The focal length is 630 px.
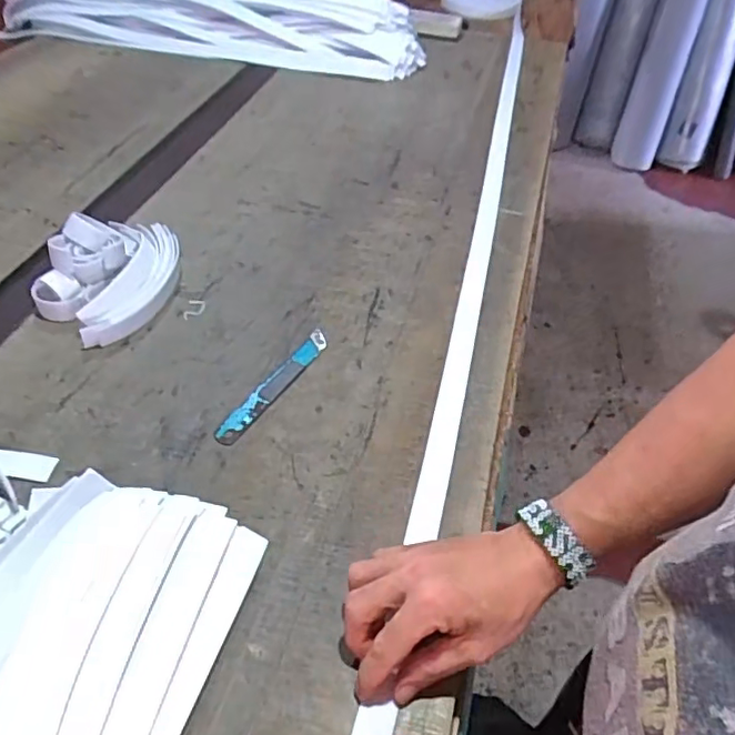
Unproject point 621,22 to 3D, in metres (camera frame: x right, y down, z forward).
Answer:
(0.890, -1.208, 2.176)

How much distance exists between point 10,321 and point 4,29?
3.134 feet

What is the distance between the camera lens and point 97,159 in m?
0.96

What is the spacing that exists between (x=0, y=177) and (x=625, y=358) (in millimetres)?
1602

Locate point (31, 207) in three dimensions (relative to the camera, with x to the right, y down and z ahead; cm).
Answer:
(-43.7, -20.9, 82.6)

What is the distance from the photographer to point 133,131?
1000 mm

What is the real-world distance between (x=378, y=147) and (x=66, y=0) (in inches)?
31.00

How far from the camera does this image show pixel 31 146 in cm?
94.7

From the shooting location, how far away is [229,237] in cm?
80.3

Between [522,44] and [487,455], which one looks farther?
[522,44]

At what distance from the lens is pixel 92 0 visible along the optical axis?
1261 millimetres

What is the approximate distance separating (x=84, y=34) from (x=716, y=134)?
228.2 centimetres

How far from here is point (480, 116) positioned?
3.441 ft

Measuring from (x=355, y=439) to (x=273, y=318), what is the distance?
19.2cm

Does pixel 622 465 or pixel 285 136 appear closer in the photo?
pixel 622 465

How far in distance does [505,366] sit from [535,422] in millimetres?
1035

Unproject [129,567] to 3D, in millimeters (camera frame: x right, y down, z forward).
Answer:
(-172, 145, 457)

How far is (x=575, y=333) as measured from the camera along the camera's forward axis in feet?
6.15

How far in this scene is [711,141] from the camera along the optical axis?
7.960 feet

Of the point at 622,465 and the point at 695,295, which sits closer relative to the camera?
the point at 622,465

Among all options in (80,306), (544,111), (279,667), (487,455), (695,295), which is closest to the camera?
(279,667)

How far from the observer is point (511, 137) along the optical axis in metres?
0.97

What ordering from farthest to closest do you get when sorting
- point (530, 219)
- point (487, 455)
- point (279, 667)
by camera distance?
point (530, 219) → point (487, 455) → point (279, 667)
